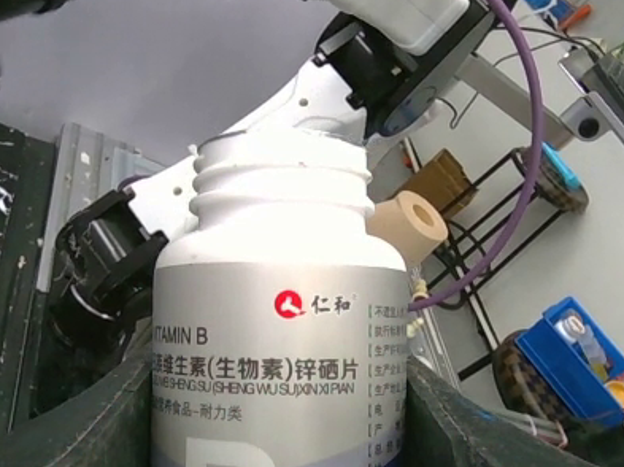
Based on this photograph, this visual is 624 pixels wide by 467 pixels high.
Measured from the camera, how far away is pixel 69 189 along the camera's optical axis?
2.203 ft

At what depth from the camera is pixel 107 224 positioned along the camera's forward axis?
46.9 centimetres

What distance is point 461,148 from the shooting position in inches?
125.66

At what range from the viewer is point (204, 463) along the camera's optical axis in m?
0.100

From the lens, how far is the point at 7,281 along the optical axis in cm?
54.5

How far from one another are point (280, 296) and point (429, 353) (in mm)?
809

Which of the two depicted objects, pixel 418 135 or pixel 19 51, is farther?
pixel 418 135

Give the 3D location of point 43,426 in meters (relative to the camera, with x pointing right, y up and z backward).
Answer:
(-0.041, -0.030, -0.092)

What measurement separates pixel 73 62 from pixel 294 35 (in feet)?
0.819

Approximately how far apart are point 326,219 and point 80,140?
69.0 centimetres

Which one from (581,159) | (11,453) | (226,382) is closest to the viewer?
(11,453)

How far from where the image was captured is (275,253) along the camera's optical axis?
104 mm

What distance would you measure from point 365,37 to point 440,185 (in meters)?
2.462

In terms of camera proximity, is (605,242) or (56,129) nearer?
(56,129)

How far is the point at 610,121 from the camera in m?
0.588

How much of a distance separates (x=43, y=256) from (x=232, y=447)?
54.8cm

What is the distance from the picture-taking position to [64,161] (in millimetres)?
697

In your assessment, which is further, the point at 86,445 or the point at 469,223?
the point at 469,223

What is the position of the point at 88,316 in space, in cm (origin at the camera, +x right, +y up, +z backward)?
(-18.5, -6.9, -50.3)

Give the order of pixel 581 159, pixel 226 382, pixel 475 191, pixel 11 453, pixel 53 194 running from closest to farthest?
pixel 11 453 < pixel 226 382 < pixel 53 194 < pixel 581 159 < pixel 475 191

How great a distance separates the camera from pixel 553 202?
247.3 centimetres

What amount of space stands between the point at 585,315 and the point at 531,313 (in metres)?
1.301

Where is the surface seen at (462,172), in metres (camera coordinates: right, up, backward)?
(0.697, 0.278, -2.944)
